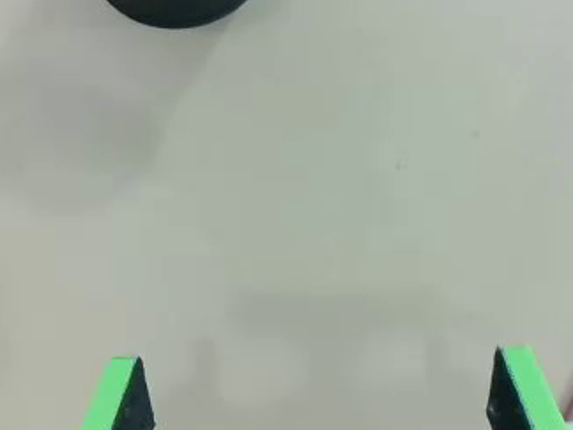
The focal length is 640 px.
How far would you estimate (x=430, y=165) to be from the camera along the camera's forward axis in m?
0.278

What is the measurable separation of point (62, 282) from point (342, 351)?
0.120m

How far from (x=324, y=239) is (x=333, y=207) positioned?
1.4 cm

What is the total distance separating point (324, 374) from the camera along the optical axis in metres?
0.264

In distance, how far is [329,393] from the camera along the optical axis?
264mm

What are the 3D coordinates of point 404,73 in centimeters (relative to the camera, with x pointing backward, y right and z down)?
(-28.1, 5.3, -6.4)

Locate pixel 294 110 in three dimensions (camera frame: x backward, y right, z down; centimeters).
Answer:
(-27.4, 0.3, -4.5)

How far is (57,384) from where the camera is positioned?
25.1 centimetres

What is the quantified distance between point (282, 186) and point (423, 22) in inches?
4.04

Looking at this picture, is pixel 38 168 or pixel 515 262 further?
pixel 515 262

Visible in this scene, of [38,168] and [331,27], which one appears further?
[331,27]

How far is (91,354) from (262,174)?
0.342 ft

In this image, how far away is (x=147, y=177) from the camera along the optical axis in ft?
0.865

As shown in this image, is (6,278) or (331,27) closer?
(6,278)

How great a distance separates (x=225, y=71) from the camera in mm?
272

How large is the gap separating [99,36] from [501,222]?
197 millimetres

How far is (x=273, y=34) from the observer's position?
0.276m

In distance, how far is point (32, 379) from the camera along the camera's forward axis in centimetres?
25.0

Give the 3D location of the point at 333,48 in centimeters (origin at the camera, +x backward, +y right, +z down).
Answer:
(-27.9, 2.1, -7.4)

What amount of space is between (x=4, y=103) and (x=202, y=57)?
0.294ft

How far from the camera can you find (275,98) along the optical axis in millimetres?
273
